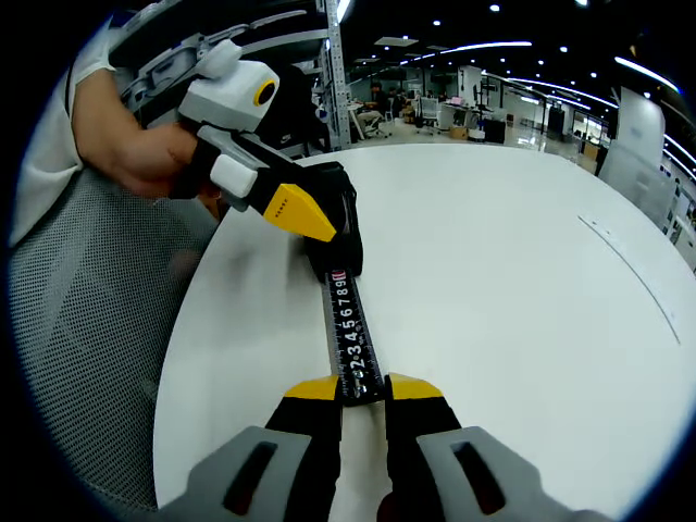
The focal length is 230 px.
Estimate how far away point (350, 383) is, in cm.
11.3
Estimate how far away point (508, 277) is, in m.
0.18
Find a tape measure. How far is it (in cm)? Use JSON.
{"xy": [353, 361], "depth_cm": 12.3}
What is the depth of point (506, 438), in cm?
8.5
